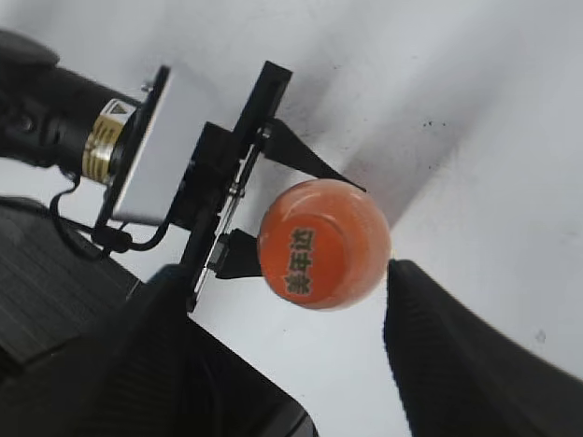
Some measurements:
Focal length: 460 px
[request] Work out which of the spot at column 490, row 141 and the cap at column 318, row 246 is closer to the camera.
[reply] the cap at column 318, row 246
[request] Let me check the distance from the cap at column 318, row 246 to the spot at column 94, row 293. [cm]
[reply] 130 centimeters
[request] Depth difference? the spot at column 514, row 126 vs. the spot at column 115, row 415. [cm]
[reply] 29 centimeters
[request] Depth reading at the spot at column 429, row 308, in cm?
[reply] 9 centimeters
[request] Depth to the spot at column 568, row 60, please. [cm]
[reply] 36 centimeters
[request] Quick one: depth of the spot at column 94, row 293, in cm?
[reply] 131 centimeters
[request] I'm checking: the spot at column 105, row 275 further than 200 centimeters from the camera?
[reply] nope
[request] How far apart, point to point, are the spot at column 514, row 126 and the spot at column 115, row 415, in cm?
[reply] 37 centimeters
